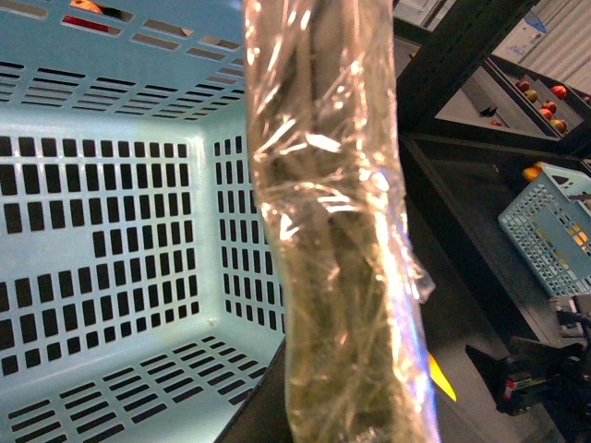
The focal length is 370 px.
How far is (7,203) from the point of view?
0.262 m

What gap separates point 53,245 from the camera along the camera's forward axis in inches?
11.14

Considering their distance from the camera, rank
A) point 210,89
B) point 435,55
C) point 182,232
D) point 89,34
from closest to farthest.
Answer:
1. point 89,34
2. point 210,89
3. point 182,232
4. point 435,55

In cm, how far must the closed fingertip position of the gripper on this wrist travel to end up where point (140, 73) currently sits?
19.3

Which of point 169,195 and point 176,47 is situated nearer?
point 176,47

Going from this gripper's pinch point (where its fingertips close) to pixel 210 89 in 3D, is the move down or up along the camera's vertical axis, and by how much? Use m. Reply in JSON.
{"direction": "up", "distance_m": 0.114}

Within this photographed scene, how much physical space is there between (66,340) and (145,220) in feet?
0.376

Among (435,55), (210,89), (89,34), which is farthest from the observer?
(435,55)

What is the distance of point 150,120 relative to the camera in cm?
31.7

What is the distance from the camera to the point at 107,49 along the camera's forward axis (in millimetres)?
189

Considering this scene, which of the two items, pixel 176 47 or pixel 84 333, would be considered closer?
pixel 176 47

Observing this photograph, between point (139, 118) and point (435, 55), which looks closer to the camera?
point (139, 118)

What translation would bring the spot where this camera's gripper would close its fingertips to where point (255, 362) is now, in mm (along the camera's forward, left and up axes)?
(208, 44, -96)

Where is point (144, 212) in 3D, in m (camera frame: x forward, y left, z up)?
(0.328, 0.135, 0.012)

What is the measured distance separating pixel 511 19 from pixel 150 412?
927mm

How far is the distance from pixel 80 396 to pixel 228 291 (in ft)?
0.474

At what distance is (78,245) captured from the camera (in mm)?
295

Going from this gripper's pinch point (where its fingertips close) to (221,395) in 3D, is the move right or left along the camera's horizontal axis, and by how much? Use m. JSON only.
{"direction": "left", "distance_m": 0.065}

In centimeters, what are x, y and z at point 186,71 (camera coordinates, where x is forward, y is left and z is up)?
(22.4, 6.7, 9.5)

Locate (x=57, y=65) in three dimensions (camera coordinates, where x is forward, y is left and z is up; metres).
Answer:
(0.196, 0.128, 0.087)

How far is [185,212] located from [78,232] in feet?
0.304

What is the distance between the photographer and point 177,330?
1.152 feet

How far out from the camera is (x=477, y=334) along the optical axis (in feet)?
2.629

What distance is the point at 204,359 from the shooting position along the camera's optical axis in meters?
0.319

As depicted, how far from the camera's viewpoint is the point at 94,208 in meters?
0.301

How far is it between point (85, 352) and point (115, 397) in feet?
0.185

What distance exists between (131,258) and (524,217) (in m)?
1.060
